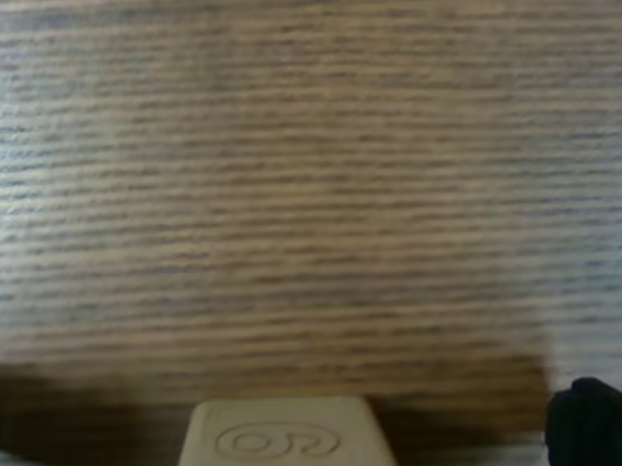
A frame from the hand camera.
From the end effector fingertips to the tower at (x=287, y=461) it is 1.5 cm.
